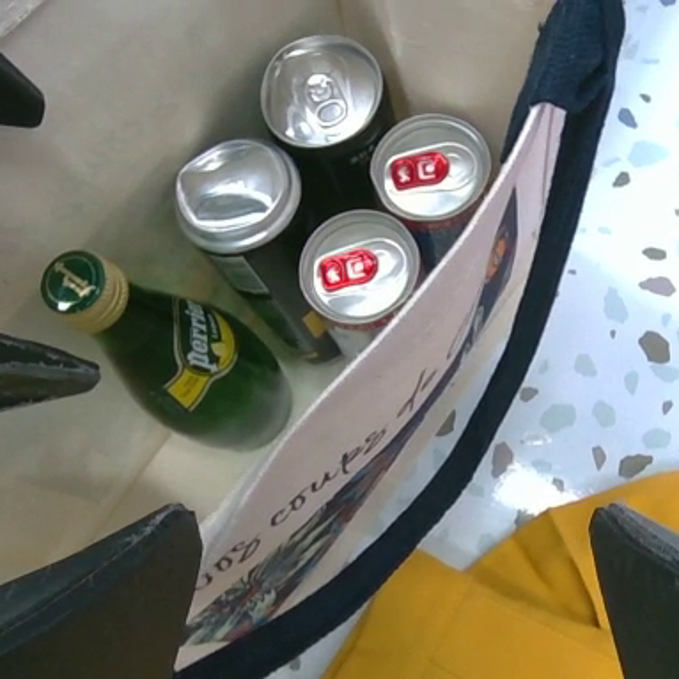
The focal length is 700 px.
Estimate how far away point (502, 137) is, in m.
0.302
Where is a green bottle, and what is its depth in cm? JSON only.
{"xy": [190, 362], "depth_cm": 30.5}
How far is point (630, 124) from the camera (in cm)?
43.3
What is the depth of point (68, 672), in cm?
9.2
